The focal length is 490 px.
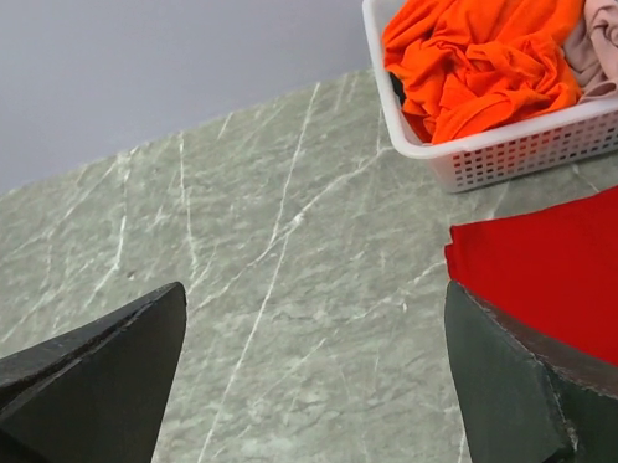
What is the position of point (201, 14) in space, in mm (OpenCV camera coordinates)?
(-148, -300, 680)

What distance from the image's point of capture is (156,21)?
0.69m

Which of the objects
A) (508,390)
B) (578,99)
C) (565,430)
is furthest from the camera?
(578,99)

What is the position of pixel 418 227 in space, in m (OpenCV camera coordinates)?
(0.118, -0.004, 0.520)

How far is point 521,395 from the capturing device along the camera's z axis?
0.281ft

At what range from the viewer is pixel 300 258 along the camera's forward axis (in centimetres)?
55.4

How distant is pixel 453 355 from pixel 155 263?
55.9 cm

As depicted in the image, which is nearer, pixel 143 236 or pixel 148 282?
pixel 148 282

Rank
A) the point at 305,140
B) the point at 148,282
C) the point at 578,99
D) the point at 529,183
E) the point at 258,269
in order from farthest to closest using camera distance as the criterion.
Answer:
the point at 305,140 → the point at 148,282 → the point at 258,269 → the point at 529,183 → the point at 578,99

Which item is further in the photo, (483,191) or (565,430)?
(483,191)

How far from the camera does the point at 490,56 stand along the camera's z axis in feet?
1.43

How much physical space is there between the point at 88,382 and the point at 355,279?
1.400ft

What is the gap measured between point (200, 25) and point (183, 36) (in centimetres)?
3.2

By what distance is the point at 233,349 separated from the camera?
1.680 feet

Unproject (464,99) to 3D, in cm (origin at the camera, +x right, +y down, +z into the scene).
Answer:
(15.1, -12.7, 46.6)

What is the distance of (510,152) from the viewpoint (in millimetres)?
457

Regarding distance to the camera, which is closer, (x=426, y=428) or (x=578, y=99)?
(x=426, y=428)

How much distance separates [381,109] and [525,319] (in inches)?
14.49

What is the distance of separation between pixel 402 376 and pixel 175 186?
45.3 cm

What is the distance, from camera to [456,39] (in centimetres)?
47.2

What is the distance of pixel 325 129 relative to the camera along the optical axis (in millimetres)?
682

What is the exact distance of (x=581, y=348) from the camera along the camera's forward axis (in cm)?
36.9

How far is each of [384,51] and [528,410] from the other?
0.54 m
